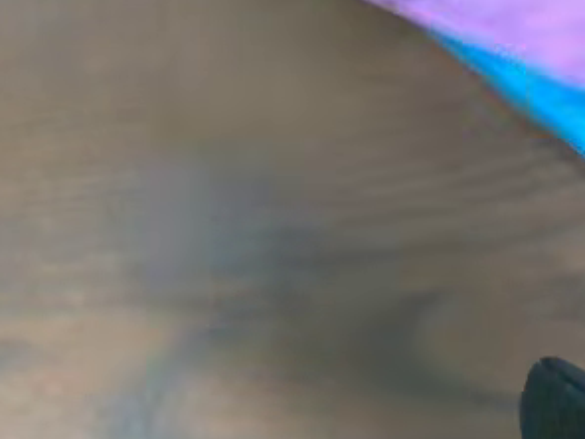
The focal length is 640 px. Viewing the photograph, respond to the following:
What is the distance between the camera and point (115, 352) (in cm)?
23.4

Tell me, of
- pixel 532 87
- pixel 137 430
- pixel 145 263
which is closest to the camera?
pixel 137 430

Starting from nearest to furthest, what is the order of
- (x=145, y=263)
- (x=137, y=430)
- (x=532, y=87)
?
(x=137, y=430) → (x=145, y=263) → (x=532, y=87)

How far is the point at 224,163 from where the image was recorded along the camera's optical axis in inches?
10.38

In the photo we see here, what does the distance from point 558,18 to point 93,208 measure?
0.662ft

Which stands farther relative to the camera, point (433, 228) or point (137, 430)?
point (433, 228)

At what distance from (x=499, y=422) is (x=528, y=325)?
0.037 metres

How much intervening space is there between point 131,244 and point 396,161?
11.3cm

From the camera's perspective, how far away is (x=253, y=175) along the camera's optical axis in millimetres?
263

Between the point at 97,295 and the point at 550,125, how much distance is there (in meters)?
0.196

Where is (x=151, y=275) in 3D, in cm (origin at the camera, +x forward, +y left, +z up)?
(24.5, 5.5, -2.2)

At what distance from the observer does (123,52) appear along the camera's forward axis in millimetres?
278

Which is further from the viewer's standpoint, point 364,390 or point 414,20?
point 414,20

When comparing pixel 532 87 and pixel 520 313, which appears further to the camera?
pixel 532 87

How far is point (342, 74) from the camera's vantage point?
0.925 ft

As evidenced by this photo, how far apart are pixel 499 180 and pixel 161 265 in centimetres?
13.9

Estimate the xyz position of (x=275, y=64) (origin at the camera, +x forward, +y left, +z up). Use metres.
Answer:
(0.282, 0.008, 0.069)

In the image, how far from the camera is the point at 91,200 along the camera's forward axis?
0.253 m

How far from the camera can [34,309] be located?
237 mm

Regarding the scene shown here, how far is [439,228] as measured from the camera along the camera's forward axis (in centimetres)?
26.1

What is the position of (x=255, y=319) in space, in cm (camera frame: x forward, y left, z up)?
(24.3, 1.4, -3.7)

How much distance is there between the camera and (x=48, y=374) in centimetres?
22.9
